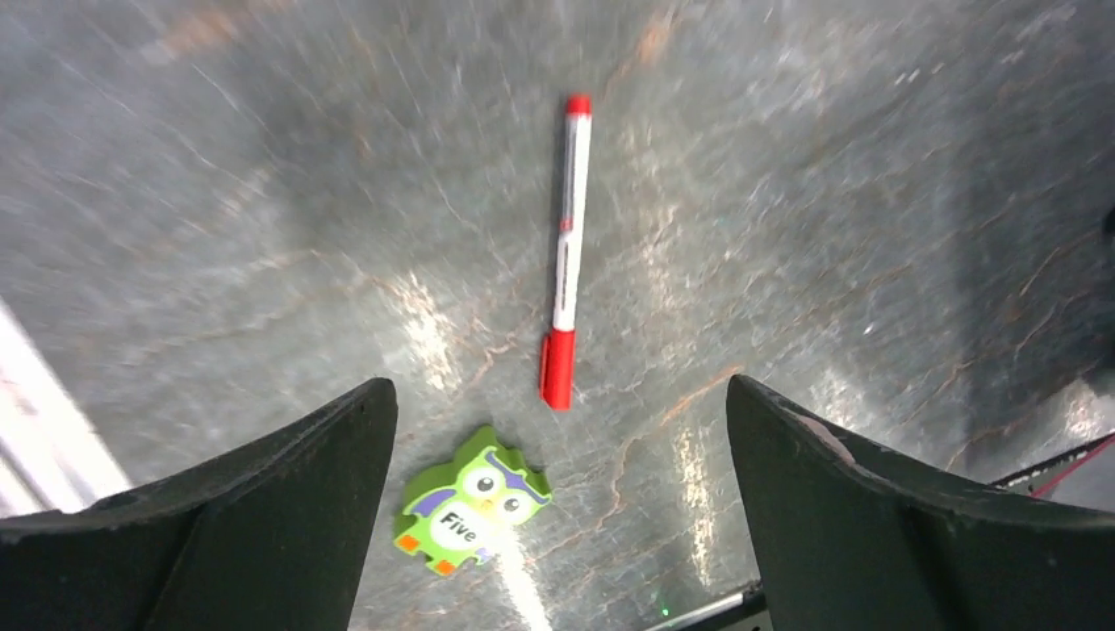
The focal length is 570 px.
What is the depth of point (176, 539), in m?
0.069
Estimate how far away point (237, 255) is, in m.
0.223
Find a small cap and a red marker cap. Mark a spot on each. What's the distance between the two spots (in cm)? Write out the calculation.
Small cap: pixel (579, 108), depth ≈ 22.9 cm
Red marker cap: pixel (555, 375), depth ≈ 26.8 cm
Difference in the image plane ≈ 11.2 cm
Depth difference = 26.8 - 22.9 = 3.9 cm
Distance = sqrt(difference in the image plane^2 + depth difference^2) = sqrt(11.2^2 + 3.9^2) = 11.9 cm
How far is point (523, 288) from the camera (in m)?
0.258
